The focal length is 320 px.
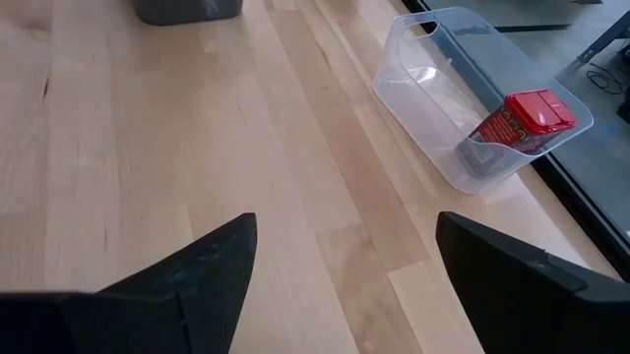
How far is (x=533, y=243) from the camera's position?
1.050 ft

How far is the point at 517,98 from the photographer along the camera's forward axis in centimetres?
29.4

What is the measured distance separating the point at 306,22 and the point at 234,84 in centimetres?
16.2

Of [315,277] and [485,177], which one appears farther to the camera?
[485,177]

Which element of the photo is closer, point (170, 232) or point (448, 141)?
point (170, 232)

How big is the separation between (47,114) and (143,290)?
0.301 m

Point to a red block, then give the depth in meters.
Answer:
[522,121], 0.287 meters

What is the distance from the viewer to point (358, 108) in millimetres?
366

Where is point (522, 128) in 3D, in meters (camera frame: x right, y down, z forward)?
(0.186, -0.045, 0.289)

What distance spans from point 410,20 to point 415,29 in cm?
16.2

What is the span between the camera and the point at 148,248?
0.235m

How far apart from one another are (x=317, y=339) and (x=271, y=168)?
0.147m

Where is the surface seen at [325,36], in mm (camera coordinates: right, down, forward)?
(12, -187, 426)

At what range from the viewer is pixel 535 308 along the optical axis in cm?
6.5

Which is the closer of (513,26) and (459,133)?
(459,133)

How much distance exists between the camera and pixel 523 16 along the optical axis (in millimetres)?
2665

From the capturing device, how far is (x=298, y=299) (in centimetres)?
24.0

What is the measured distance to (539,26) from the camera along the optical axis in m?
2.637
